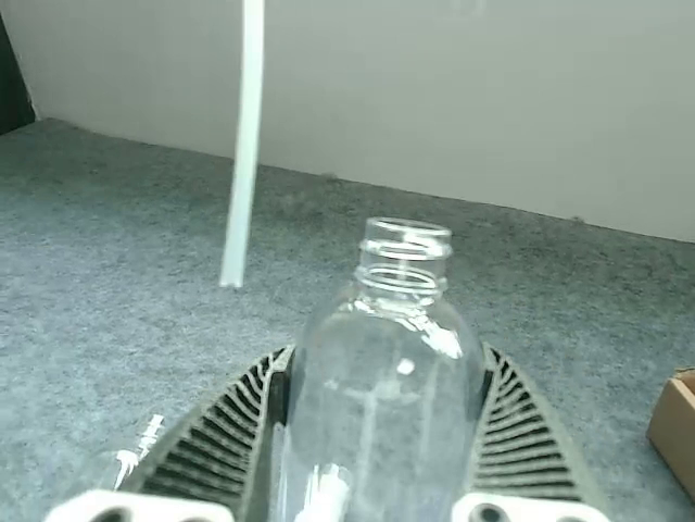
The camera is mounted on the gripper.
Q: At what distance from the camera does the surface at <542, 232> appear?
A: ~0.428 meters
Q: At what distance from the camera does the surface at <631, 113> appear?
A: ~0.386 meters
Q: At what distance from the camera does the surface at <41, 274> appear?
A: ~0.375 meters
